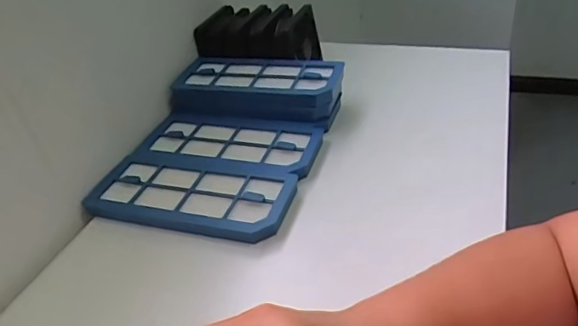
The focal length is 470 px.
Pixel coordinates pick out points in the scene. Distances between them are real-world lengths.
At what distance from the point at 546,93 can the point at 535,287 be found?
167.1 cm

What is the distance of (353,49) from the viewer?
0.779 metres

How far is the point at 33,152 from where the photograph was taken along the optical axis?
0.442 metres

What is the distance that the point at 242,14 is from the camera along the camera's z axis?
712 millimetres

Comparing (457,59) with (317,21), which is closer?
(317,21)

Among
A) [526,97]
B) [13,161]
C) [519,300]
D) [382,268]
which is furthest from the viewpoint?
[526,97]

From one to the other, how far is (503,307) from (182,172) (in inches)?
14.05

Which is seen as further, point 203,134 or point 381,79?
point 381,79

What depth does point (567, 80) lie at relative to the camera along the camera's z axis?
5.766 ft

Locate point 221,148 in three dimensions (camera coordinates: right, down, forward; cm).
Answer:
(-8.0, -1.7, 56.8)

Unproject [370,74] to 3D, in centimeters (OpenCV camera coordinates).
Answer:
(13.0, -14.1, 74.9)

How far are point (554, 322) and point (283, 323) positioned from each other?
0.185m

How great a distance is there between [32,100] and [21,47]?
0.158 ft

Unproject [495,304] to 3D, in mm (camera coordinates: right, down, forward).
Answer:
(124, 85, 280)

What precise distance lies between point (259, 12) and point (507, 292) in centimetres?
52.6

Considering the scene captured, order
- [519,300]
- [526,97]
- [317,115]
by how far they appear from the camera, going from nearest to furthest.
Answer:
[519,300] < [317,115] < [526,97]

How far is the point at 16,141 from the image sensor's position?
1.397ft

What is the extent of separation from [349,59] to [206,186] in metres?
0.399

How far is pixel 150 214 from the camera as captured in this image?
47.7 cm

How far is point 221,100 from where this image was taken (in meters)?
0.588

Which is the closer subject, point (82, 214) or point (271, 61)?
point (82, 214)

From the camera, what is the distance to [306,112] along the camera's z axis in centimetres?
55.2

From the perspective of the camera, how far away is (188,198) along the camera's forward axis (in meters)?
0.495
